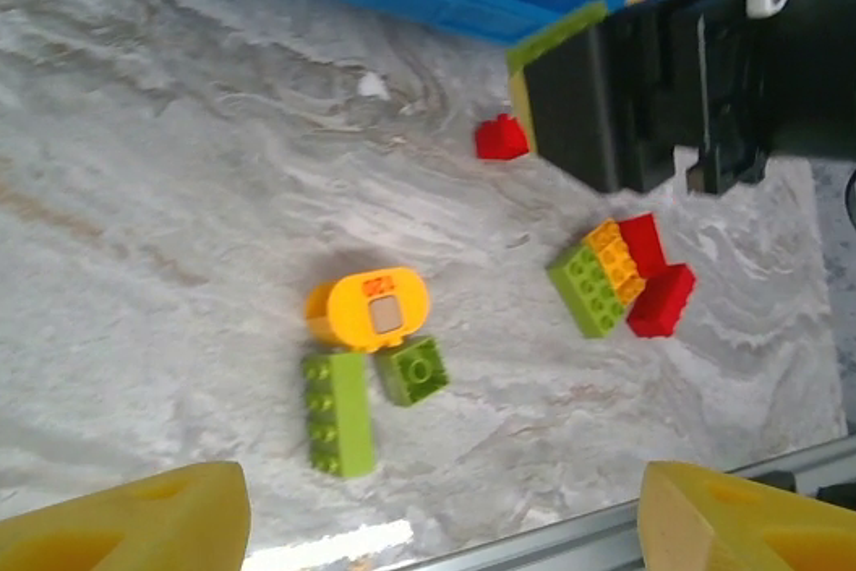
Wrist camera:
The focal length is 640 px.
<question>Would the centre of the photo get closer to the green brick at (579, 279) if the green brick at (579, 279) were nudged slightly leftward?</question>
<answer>yes</answer>
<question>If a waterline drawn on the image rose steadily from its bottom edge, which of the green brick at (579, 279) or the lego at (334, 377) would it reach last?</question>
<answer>the green brick</answer>
